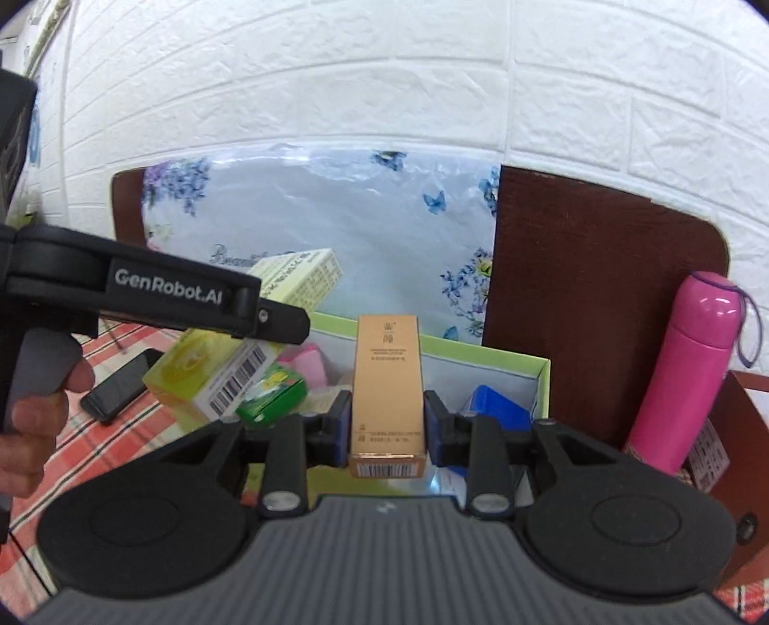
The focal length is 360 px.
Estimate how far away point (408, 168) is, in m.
0.278
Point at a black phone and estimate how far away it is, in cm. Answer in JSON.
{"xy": [123, 384], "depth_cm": 35.1}
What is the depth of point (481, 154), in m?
0.270
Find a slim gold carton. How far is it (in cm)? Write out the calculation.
Location: (387, 384)
Edge pixels: (353, 396), (423, 396)
Size in pixels = 423 - 353 = 70 px
Real size: about 2.7 cm
Distance from the camera = focal length * real size / size in pixels = 360 * 2.7 / 70 = 13.9 cm
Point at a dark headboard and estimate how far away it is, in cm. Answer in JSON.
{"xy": [592, 298], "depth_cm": 25.5}
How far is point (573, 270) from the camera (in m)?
0.255
